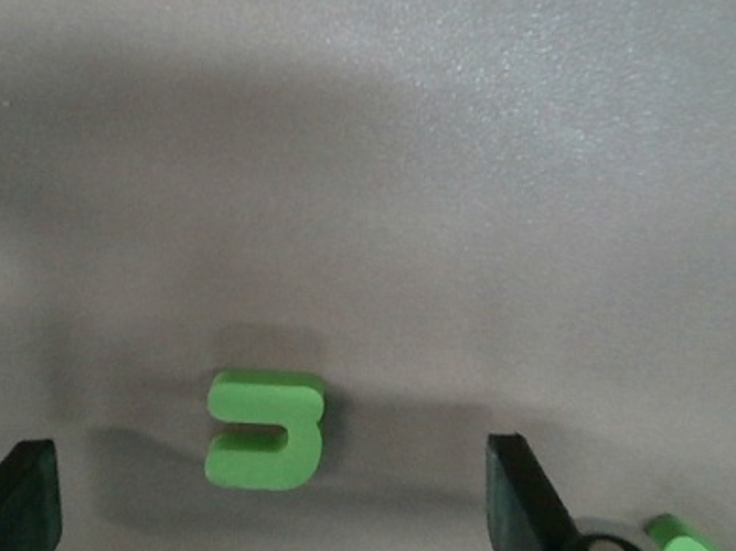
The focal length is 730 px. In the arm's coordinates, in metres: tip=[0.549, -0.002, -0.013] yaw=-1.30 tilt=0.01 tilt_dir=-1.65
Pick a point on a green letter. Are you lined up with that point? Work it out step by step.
Green letter: at (302, 442)
Where the gripper would land: (274, 450)
Error right in the image ≈ 0.006 m
Error up in the image ≈ 0.007 m
Image right, in the arm's axes = (cos(yaw), sin(yaw)) = (cos(-1.30), sin(-1.30)) = (0.267, -0.964)
Image up, in the arm's axes = (-sin(yaw), cos(yaw)) = (0.964, 0.267)
Move = error right × image right + error up × image up = 0.006 × (0.267, -0.964) + 0.007 × (0.964, 0.267) = (0.008, -0.004) m
New position = tip + move = (0.549, -0.002) + (0.008, -0.004) = (0.557, -0.006) m
Length of the move = √(0.008² + (-0.004)²) = 0.009 m
Lined up (within 0.02 m)? 0.009 < 0.02, so yes
